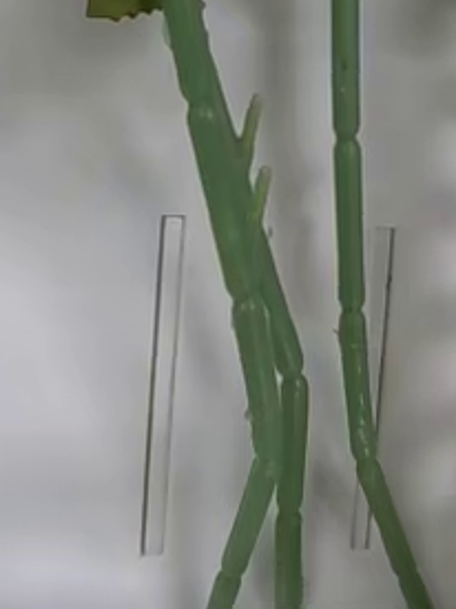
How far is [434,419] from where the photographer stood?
202 mm

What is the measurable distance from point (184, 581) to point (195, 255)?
0.238ft

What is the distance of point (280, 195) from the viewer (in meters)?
0.187

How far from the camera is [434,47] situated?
0.186m

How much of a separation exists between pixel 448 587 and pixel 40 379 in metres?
0.107

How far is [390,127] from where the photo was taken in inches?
7.39

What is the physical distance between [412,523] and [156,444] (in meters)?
0.064

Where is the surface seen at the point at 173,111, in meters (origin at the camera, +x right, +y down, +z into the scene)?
(-0.011, -0.040, 0.180)

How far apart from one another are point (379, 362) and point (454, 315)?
2.1cm

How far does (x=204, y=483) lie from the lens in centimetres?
19.7

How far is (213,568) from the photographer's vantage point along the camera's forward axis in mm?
201

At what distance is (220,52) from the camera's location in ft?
0.583

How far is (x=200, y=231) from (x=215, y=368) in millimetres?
30

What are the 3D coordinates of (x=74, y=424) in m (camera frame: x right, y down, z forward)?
(-0.032, 0.025, 0.190)

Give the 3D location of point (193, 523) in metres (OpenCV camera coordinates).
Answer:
(-0.007, 0.048, 0.198)

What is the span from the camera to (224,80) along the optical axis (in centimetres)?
17.9

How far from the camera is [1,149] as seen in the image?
17.7 centimetres

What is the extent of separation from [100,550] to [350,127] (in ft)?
0.348
